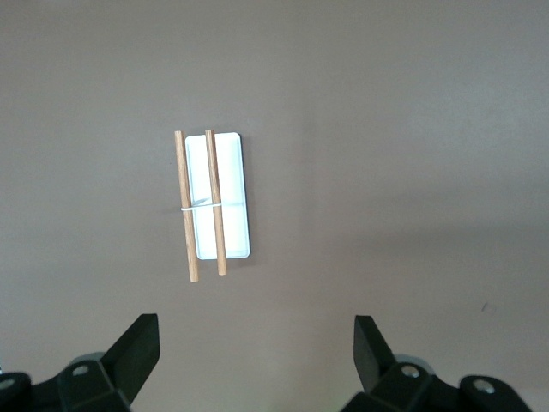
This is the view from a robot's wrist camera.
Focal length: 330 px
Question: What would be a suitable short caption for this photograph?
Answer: Gripper above a small bundled object

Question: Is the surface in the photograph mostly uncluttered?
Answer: Yes, it is mostly bare.

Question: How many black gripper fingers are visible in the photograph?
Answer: There are two black gripper fingers visible.

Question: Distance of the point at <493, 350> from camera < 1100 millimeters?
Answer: Yes.

